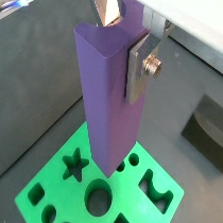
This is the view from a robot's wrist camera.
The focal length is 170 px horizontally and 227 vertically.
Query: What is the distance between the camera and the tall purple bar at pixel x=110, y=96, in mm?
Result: 132
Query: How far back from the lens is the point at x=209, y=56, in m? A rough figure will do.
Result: 0.53
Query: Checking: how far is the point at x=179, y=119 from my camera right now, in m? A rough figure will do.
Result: 0.45
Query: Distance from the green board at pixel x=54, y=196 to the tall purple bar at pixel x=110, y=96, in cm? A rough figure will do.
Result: 24
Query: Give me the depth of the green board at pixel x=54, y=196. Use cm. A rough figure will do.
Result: 31
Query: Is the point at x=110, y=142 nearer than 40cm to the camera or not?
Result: Yes.
